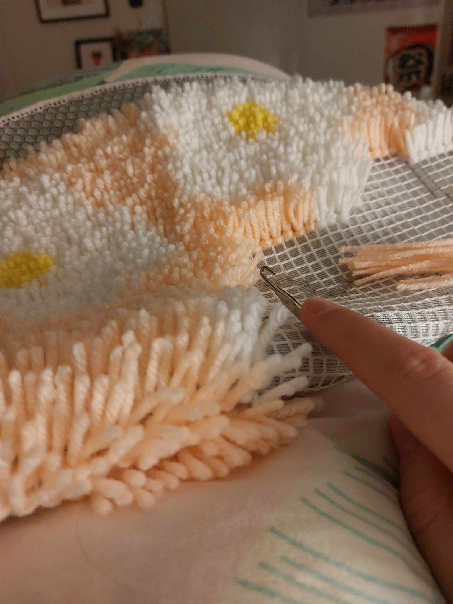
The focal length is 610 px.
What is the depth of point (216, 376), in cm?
113.3
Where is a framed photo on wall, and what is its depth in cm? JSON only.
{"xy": [95, 52], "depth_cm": 347.0}
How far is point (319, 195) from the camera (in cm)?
154.7
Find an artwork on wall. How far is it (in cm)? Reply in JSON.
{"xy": [410, 58], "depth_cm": 270.8}
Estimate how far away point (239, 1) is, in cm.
299.7
